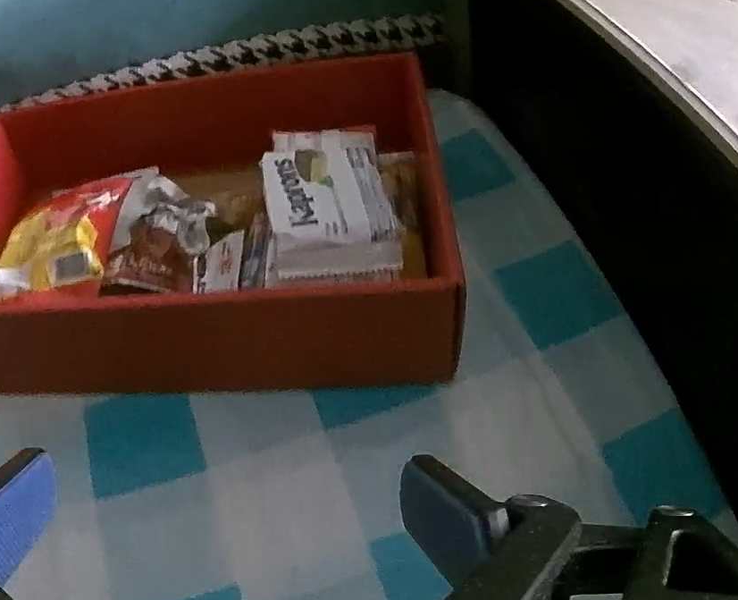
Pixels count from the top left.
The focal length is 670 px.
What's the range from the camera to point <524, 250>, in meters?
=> Around 0.359 m.
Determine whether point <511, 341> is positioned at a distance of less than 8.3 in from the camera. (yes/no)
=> No.
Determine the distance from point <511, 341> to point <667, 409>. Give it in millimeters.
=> Around 85 mm.
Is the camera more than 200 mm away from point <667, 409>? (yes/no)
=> Yes.
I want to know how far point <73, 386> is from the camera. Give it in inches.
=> Around 12.1 in.
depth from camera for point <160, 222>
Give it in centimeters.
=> Around 34.5 cm.
